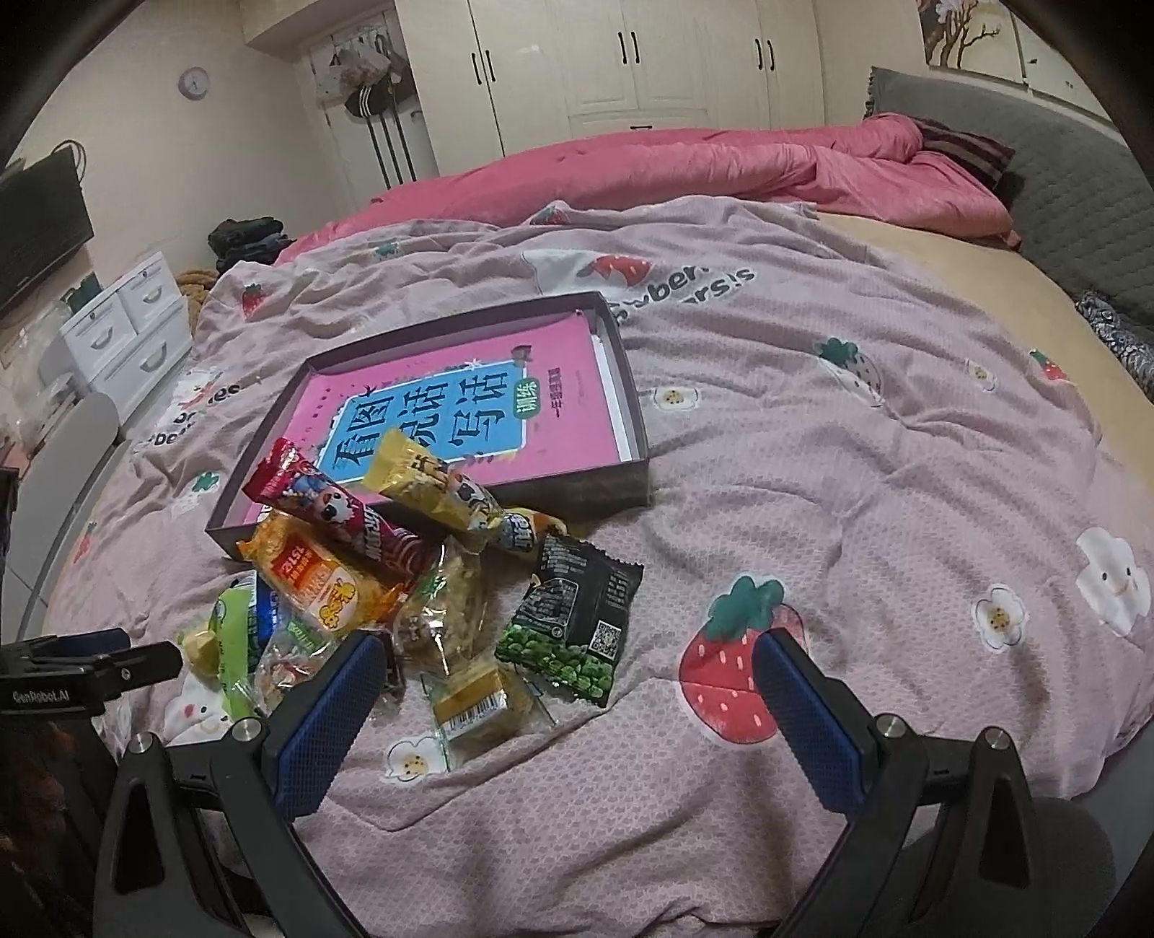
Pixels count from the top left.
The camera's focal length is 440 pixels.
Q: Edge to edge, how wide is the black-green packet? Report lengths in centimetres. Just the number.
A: 4.6
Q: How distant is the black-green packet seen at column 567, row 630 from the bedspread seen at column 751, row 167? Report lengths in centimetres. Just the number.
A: 91.9
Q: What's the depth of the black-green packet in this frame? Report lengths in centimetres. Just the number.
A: 17.4
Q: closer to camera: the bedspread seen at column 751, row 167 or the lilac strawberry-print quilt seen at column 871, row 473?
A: lilac strawberry-print quilt
